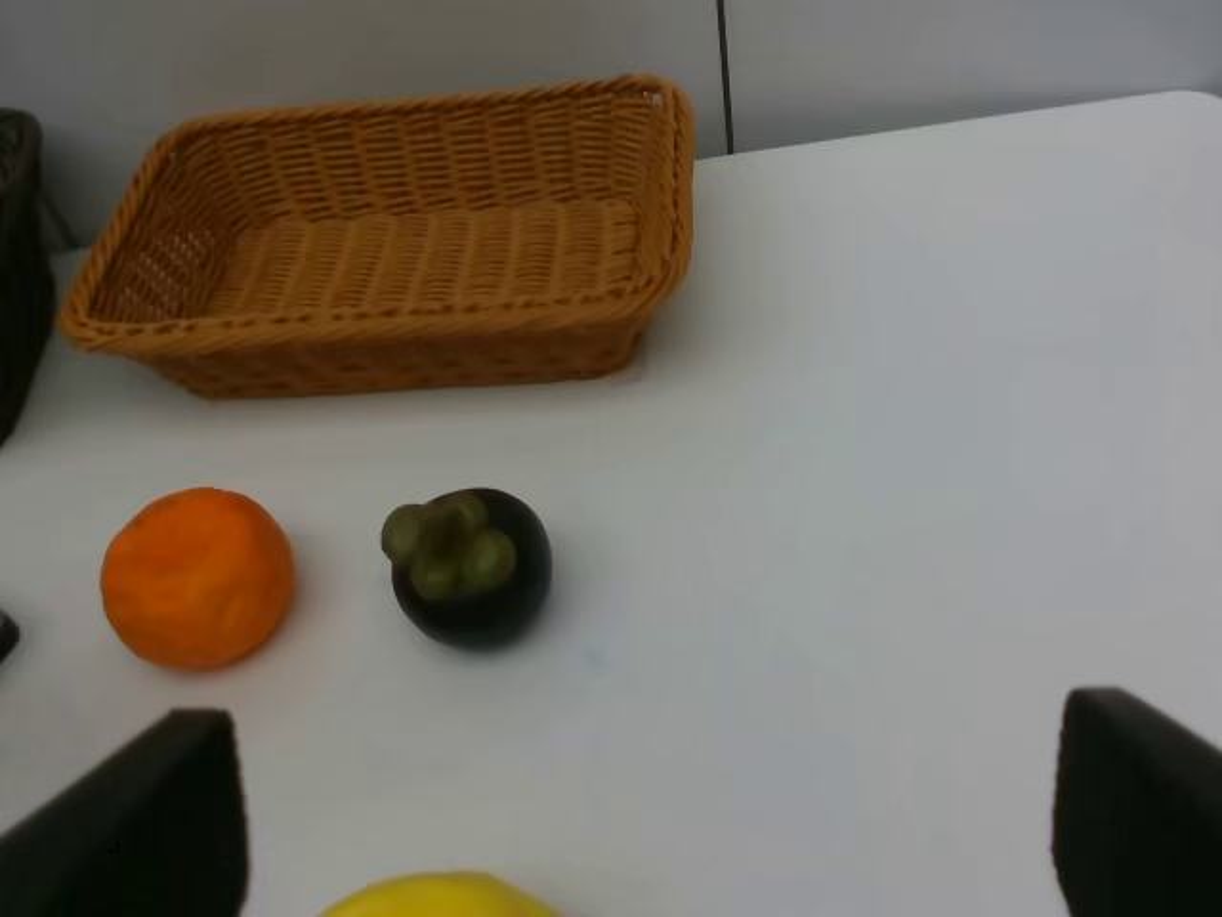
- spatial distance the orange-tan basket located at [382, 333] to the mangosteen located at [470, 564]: 131mm
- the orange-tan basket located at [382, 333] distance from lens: 501mm
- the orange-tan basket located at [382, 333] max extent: 293mm
